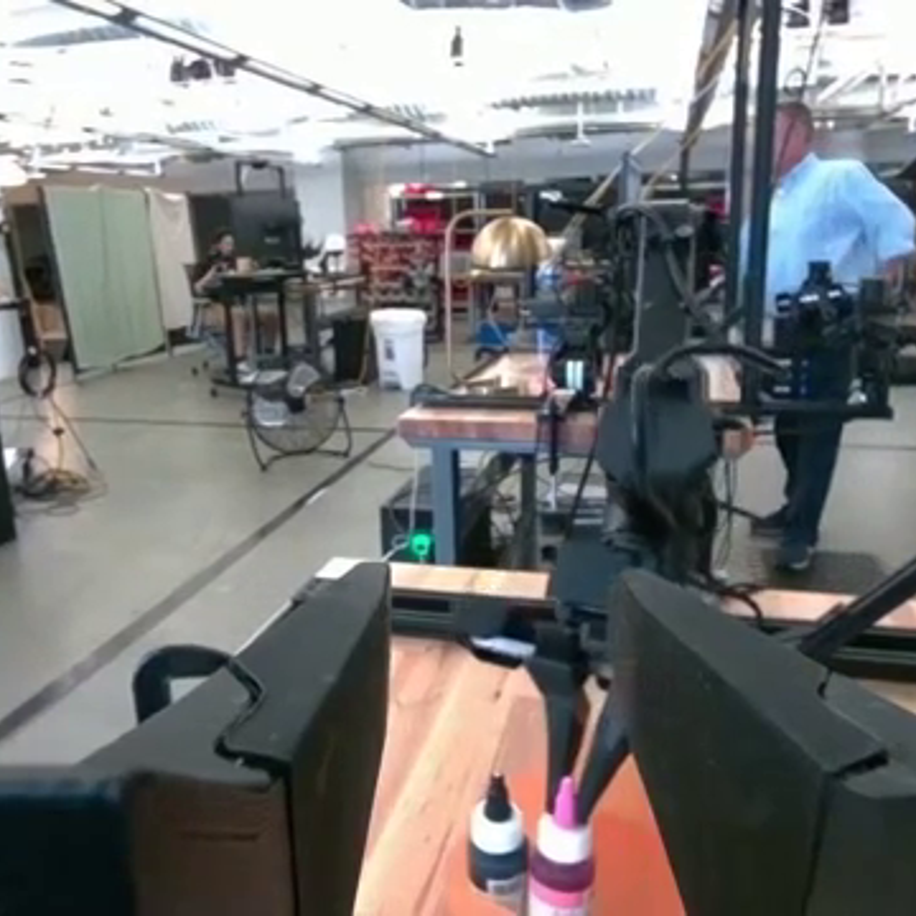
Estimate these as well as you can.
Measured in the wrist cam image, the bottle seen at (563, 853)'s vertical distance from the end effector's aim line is 275 millimetres down.
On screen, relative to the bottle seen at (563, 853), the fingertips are higher.
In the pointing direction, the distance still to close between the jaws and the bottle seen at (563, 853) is 231 millimetres.
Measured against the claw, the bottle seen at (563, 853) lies right.
